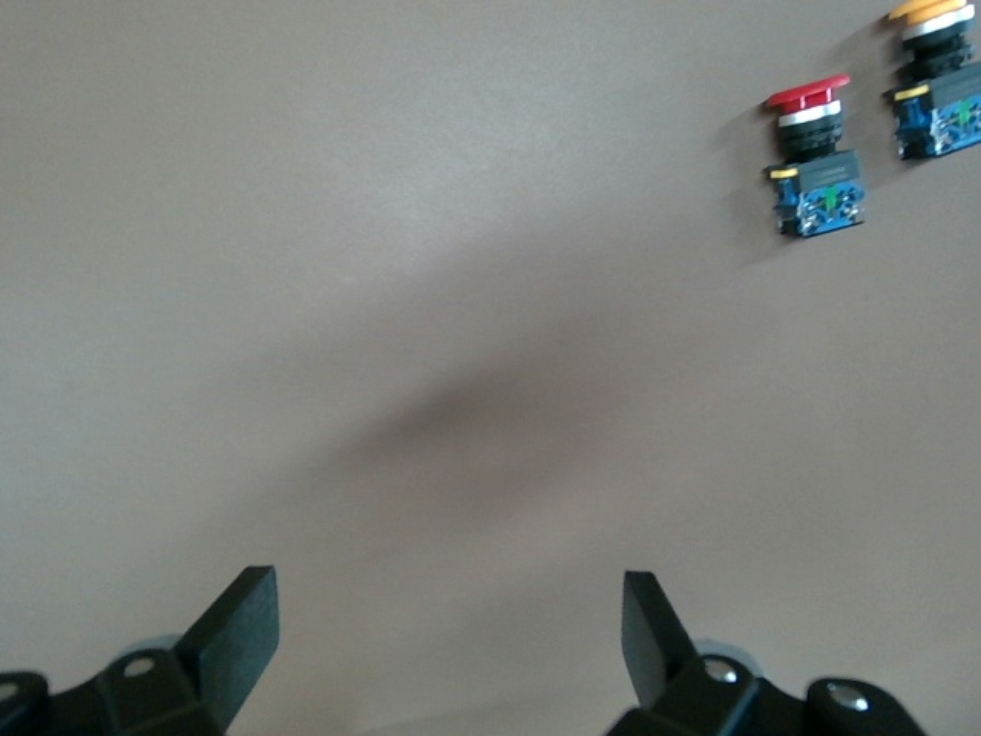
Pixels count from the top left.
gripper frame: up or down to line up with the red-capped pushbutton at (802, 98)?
up
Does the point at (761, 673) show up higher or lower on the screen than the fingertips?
lower
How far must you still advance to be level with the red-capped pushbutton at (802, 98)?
16 cm
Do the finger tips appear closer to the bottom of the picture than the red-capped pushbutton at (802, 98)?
yes
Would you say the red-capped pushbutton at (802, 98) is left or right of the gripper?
right
